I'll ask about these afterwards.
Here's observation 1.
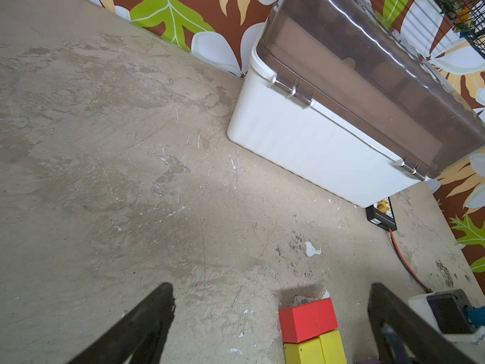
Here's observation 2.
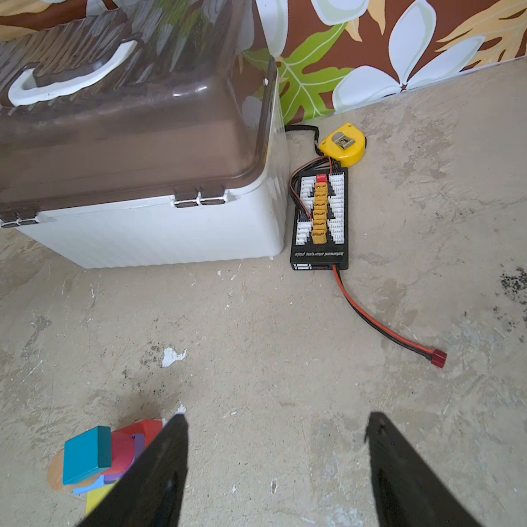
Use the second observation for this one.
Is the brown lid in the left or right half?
left
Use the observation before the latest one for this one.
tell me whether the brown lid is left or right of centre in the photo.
right
